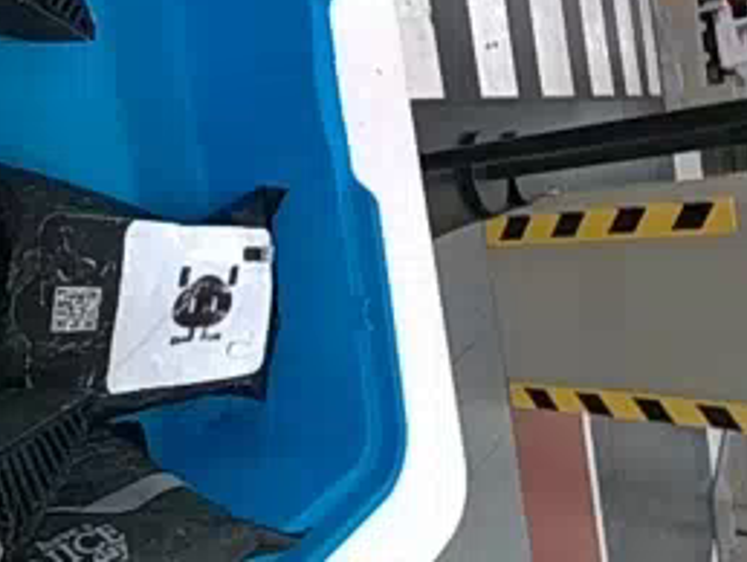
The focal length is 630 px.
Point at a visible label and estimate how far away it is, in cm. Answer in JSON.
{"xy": [192, 331], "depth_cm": 21.3}
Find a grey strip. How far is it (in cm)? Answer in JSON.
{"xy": [149, 488], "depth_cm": 18.7}
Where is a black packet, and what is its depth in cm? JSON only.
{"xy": [41, 276], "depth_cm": 17.5}
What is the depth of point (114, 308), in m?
0.189
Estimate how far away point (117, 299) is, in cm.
19.0
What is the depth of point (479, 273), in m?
2.177
